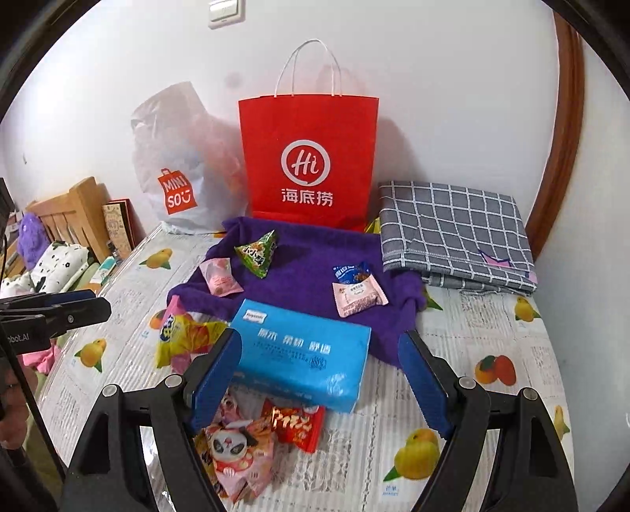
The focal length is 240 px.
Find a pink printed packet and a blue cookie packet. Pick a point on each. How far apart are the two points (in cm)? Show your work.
Pink printed packet: at (221, 283), depth ≈ 34.4 cm
Blue cookie packet: at (349, 274), depth ≈ 37.6 cm
Difference in the image plane ≈ 19.3 cm
Depth difference = 37.6 - 34.4 = 3.2 cm
Total distance = √(difference in the image plane² + depth difference²) = √(19.3² + 3.2²) = 19.6 cm
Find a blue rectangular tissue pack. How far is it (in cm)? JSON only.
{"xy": [311, 360], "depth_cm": 22.7}
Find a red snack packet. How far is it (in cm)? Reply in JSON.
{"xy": [296, 425], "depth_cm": 20.4}
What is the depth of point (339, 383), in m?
0.210
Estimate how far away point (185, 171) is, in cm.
37.5
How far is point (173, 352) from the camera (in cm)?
23.6
